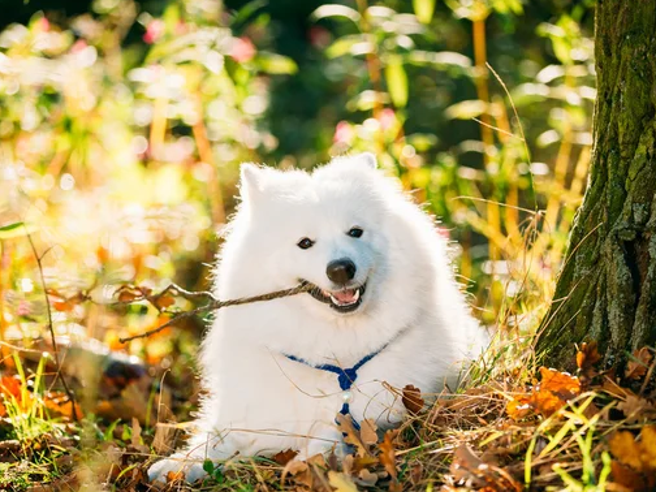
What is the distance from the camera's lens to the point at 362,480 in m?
2.37

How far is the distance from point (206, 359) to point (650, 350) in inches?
64.3

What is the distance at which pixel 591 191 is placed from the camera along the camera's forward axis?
8.73 feet

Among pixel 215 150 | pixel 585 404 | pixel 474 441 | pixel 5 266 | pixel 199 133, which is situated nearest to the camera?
pixel 585 404

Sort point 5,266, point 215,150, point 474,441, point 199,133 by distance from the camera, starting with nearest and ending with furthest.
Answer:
1. point 474,441
2. point 5,266
3. point 199,133
4. point 215,150

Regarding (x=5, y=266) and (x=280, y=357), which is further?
(x=5, y=266)

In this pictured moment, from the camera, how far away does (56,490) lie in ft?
9.22

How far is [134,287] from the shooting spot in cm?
356

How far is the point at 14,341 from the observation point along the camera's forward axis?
382cm

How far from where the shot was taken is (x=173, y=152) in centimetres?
677

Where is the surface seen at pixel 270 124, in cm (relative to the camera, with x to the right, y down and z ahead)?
(-62, -131, 874)

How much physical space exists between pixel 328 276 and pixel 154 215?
2087 mm

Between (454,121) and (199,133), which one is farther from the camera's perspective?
(454,121)

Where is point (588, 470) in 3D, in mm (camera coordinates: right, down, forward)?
(625, 538, 1949)

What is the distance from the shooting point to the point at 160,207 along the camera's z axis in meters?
5.37

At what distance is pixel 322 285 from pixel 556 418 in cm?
86

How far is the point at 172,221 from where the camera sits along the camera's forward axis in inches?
208

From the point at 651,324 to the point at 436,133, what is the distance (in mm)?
5679

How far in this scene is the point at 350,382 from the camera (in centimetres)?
275

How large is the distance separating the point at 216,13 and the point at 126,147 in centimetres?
202

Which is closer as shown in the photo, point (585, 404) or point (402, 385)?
point (585, 404)

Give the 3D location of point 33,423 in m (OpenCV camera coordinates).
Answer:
(-1.18, 0.71, 3.27)

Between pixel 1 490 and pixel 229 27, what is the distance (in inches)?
122
